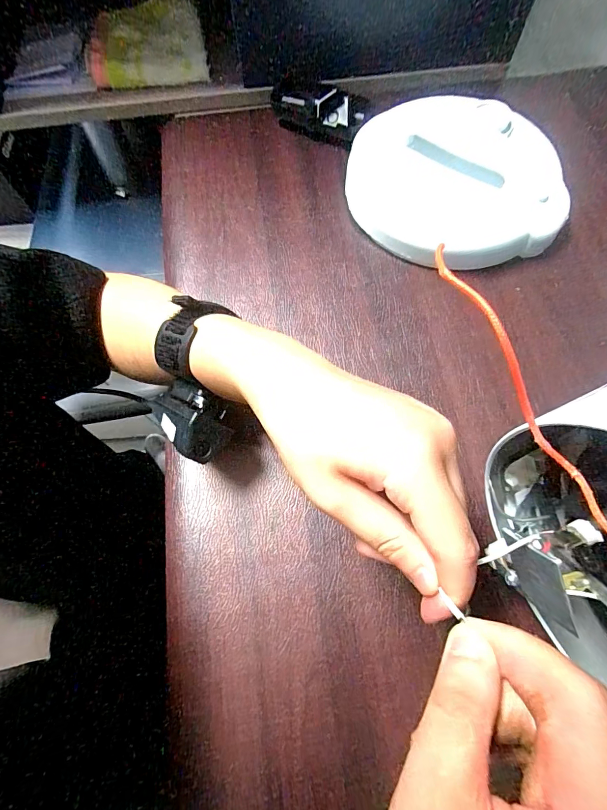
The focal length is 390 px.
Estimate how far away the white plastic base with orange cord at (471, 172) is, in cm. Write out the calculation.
Edge pixels: (345, 190), (569, 192)
Real size ~ 21.9 cm
Apparent size = sqrt((569 - 345)**2 + (192 - 190)**2) = 224 px
Depth = focal length * real size / apparent size = 390 * 21.9 / 224 = 38.1 cm
